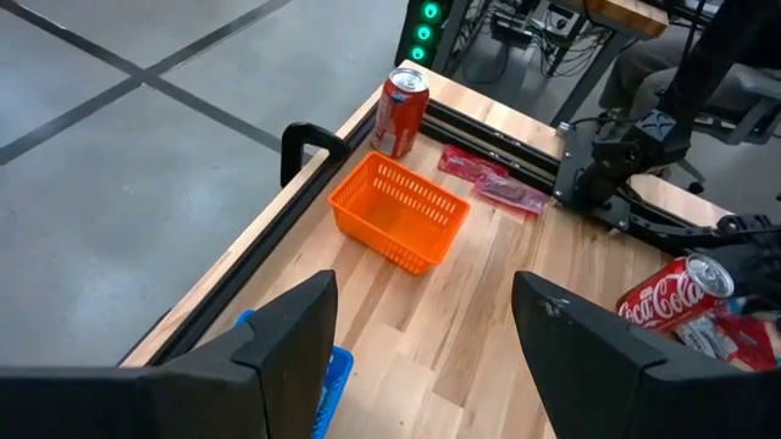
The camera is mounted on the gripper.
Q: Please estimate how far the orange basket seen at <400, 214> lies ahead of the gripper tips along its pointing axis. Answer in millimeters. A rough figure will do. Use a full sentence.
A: The fingertips would draw even with the orange basket seen at <400, 214> after a forward move of 426 millimetres.
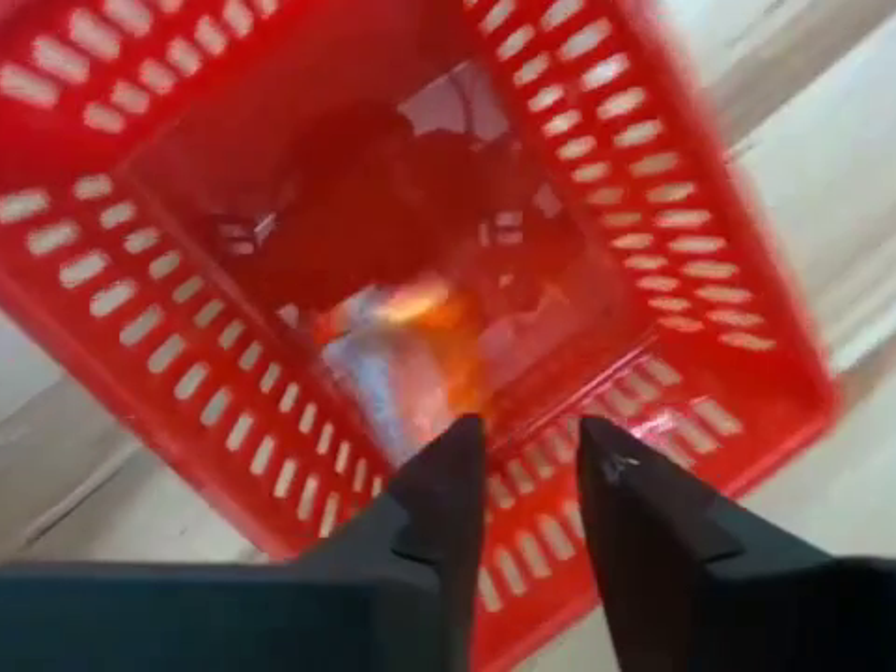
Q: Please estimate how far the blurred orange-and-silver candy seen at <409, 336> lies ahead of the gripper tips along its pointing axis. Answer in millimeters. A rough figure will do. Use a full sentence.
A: The fingertips would draw even with the blurred orange-and-silver candy seen at <409, 336> after a forward move of 53 millimetres.
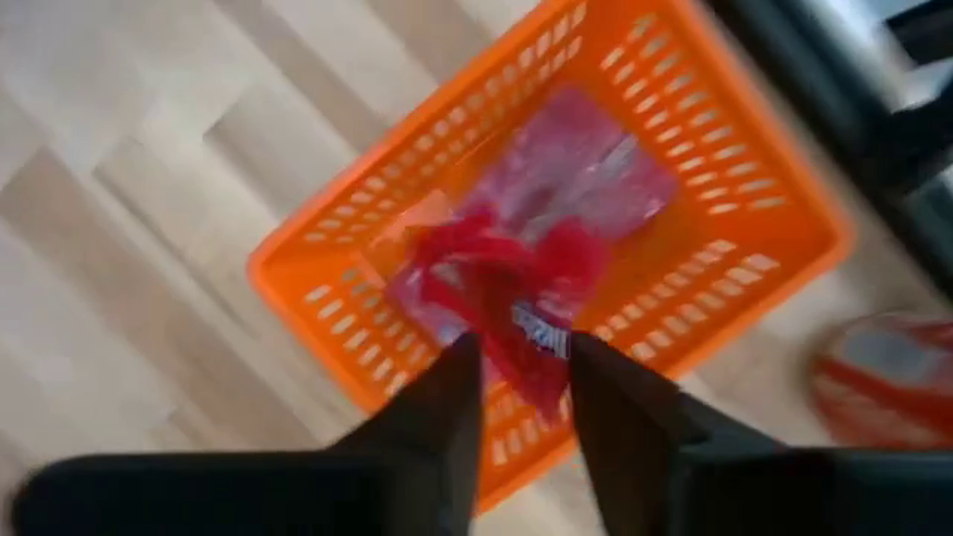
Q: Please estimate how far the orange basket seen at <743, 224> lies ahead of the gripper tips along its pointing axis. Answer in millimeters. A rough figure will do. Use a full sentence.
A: The fingertips would draw even with the orange basket seen at <743, 224> after a forward move of 72 millimetres.
